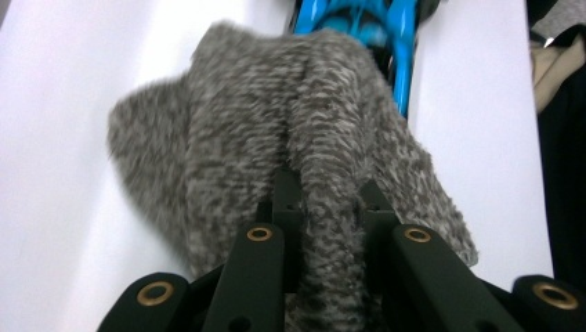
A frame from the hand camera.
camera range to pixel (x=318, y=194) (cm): 8.3
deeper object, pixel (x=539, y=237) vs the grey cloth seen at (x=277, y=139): pixel (x=539, y=237)
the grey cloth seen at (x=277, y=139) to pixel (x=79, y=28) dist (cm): 15.8
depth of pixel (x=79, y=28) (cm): 17.9
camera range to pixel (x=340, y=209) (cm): 8.1
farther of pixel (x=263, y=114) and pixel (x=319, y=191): pixel (x=263, y=114)
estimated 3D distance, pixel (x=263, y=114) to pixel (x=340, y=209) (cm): 5.4
